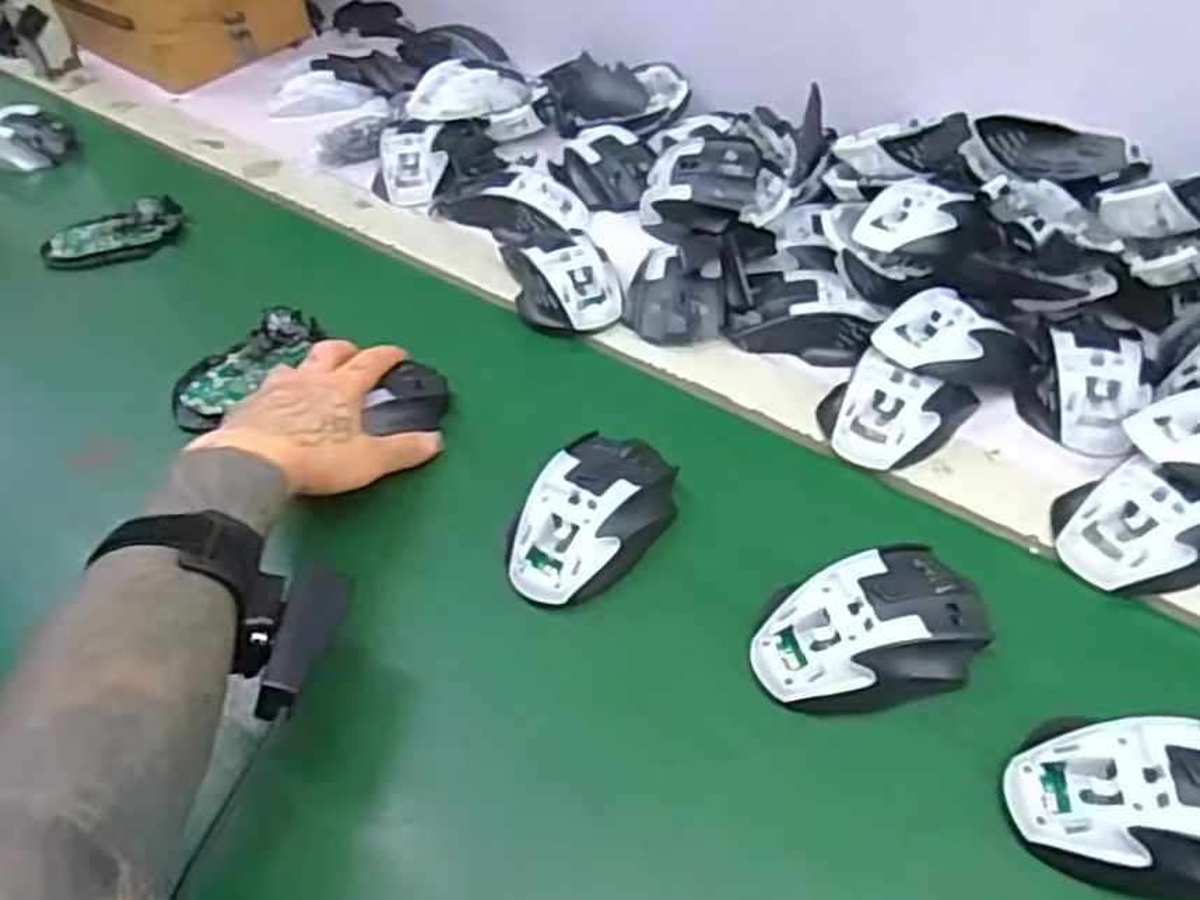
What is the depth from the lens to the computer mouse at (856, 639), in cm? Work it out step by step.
Edge pixels: (749, 662), (983, 600)
Actual size parallel to the image plane ≈ 11.9 cm
Apparent size = √((983 − 749)² + (662 − 600)²) = 242 px
Focal length ≈ 940 px
Depth = focal length × actual size / apparent size = 940 × 11.9 / 242 = 46.2 cm
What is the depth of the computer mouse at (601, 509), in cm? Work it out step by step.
Edge pixels: (650, 445), (520, 596)
Actual size parallel to the image plane ≈ 11.2 cm
Apparent size = √((650 − 520)² + (596 − 445)²) = 199 px
Depth = focal length × actual size / apparent size = 940 × 11.2 / 199 = 52.9 cm
